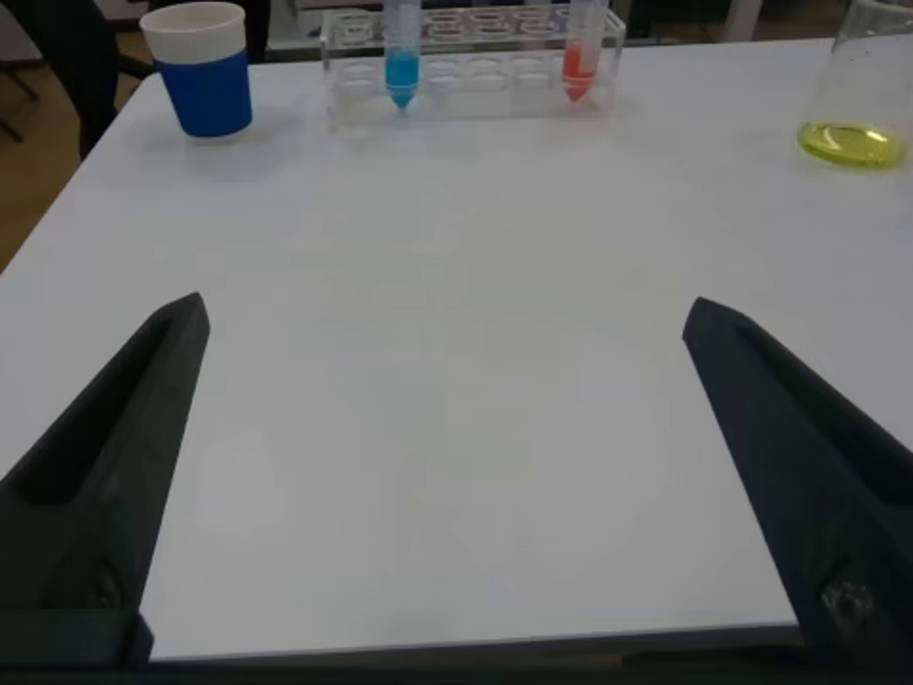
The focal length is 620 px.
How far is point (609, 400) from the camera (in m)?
0.293
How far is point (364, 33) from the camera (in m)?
0.501
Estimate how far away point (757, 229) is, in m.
0.392
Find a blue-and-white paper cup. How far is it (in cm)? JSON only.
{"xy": [208, 94], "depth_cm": 47.3}
